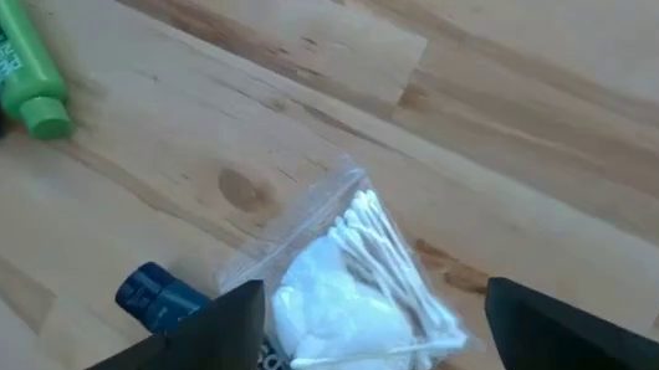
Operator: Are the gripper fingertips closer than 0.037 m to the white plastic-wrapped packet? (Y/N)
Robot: N.
